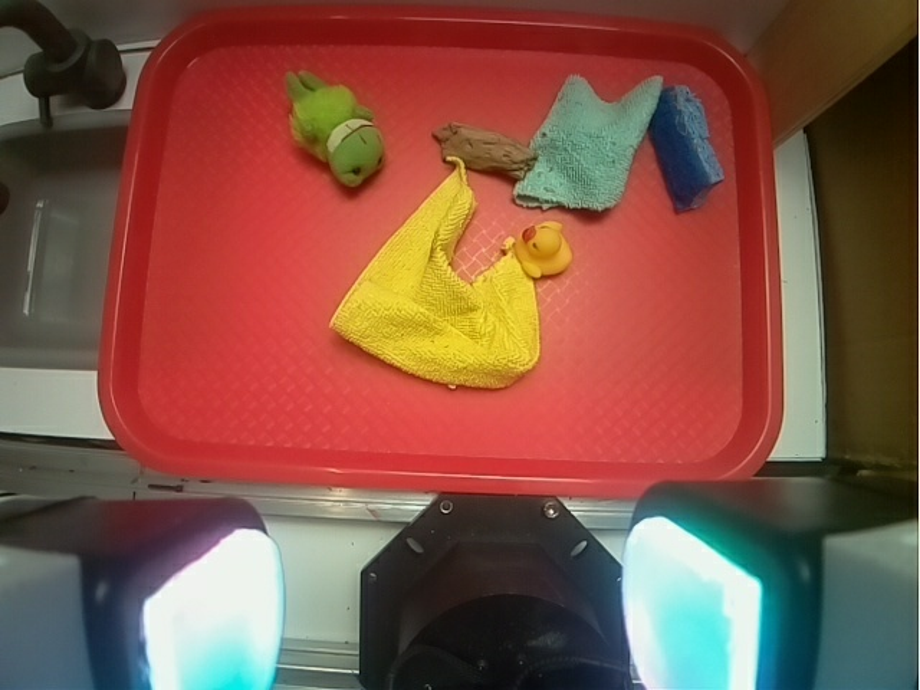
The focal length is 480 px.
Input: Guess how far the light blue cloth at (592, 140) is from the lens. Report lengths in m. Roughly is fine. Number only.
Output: 0.30
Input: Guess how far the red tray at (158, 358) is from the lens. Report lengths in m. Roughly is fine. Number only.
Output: 0.30
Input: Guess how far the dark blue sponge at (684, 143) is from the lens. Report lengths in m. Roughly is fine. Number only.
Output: 0.29
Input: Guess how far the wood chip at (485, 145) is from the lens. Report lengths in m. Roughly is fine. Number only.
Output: 0.30
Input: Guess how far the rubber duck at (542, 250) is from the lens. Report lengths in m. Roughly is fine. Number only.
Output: 0.29
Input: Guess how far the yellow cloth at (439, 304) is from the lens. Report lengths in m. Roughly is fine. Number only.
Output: 0.29
